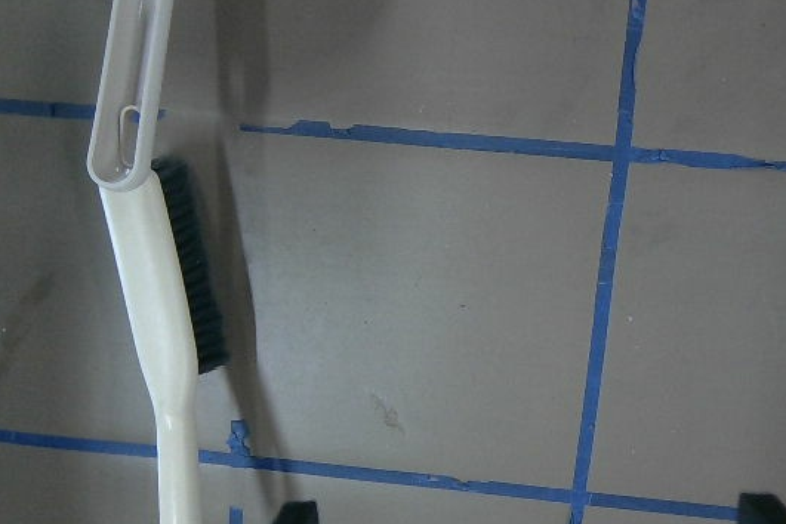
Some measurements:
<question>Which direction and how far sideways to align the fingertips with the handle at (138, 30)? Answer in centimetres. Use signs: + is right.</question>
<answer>-19.7</answer>
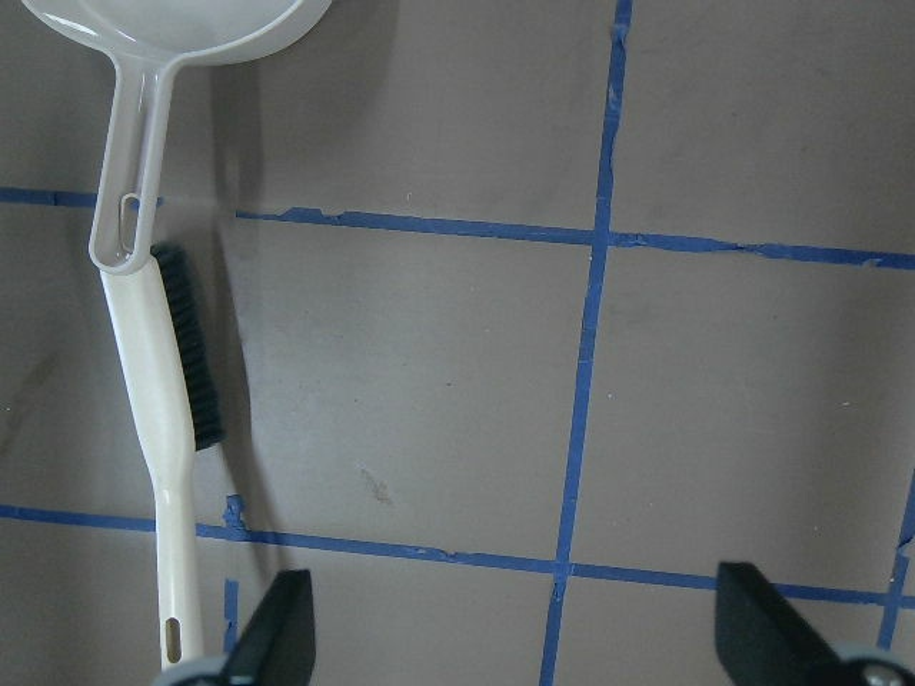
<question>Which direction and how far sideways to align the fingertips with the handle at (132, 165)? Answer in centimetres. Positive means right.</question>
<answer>-20.3</answer>
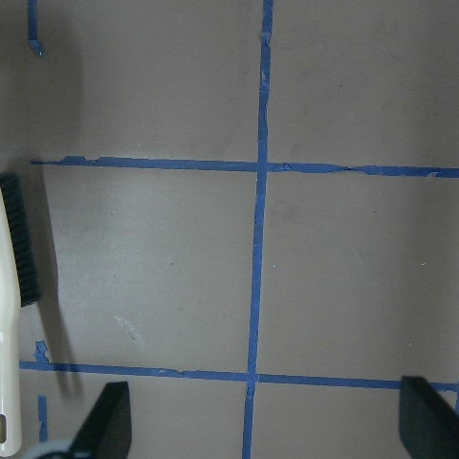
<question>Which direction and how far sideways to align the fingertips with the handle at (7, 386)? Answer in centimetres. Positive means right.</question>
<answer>-23.7</answer>
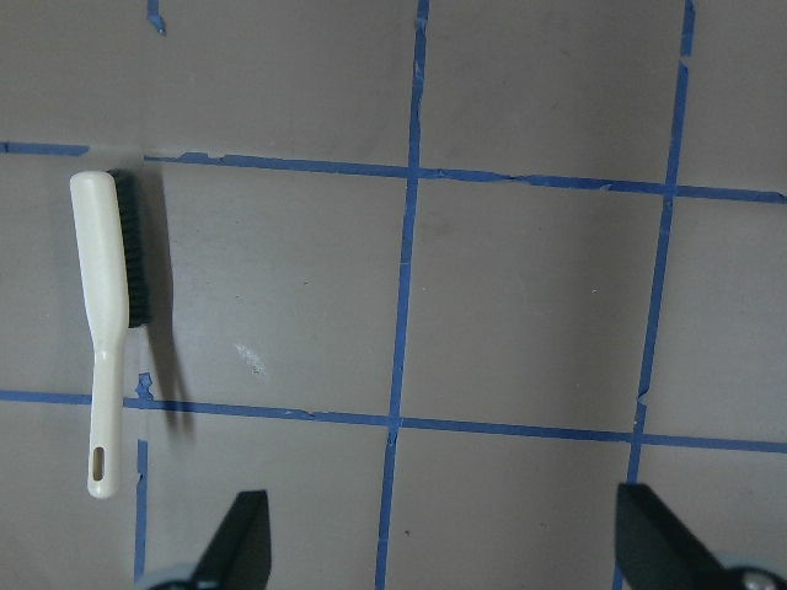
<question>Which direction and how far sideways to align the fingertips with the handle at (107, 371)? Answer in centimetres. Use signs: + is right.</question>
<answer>-26.2</answer>
